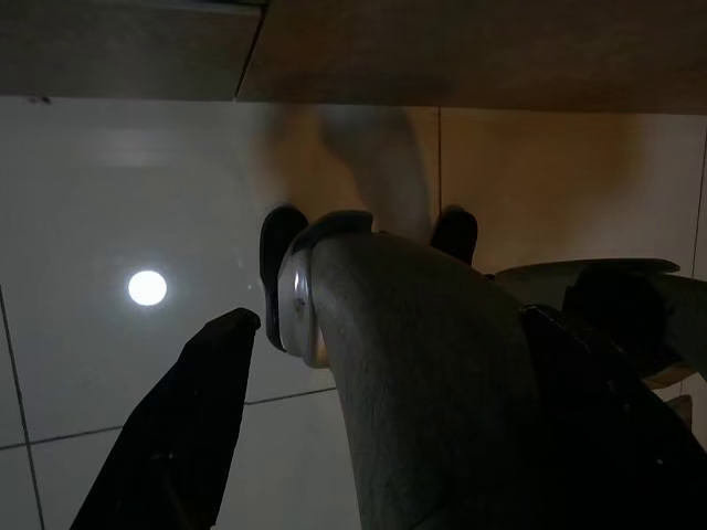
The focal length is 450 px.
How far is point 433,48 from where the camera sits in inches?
14.65

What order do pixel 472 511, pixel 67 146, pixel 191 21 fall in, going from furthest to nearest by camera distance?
pixel 67 146, pixel 191 21, pixel 472 511

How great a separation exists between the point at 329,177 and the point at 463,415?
0.519 meters

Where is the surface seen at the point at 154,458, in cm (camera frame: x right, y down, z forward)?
(-3.2, 3.0, 6.8)

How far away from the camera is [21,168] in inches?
19.81

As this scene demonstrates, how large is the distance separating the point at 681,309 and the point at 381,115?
16.51 inches

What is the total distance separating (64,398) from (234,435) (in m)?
0.577

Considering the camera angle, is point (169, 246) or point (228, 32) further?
point (169, 246)

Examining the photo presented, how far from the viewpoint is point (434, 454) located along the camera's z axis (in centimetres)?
9.9

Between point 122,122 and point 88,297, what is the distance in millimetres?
215

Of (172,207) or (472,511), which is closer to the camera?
(472,511)

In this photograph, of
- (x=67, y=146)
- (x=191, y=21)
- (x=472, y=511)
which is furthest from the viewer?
(x=67, y=146)

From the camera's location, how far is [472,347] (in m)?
0.119

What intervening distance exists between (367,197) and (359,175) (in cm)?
3.2

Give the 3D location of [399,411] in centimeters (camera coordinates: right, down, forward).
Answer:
(1.0, 3.7, 11.2)

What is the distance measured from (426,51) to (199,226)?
1.140 ft

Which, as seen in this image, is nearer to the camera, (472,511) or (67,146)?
(472,511)

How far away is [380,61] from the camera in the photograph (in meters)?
0.399

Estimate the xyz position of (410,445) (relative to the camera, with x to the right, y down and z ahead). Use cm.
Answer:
(1.1, 4.2, 10.4)

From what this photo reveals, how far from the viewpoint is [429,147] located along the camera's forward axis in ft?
2.081

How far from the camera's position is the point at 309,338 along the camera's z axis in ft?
0.838

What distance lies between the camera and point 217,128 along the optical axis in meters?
0.551

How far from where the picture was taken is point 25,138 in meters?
0.500
